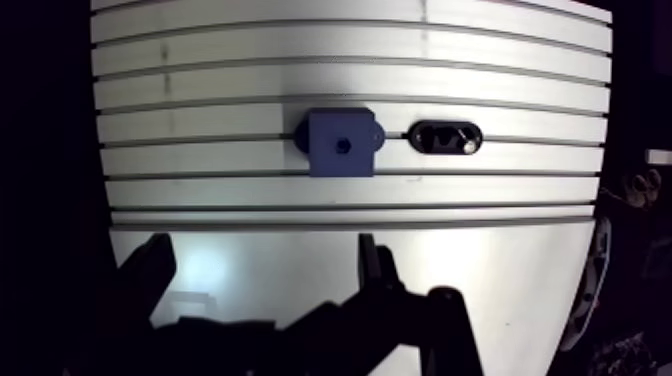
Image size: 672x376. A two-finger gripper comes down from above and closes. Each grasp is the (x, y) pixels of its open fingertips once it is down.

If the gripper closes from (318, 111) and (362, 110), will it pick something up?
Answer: No

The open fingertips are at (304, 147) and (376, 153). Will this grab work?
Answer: Yes

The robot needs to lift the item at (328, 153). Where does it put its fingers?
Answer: [[303, 140], [377, 140]]

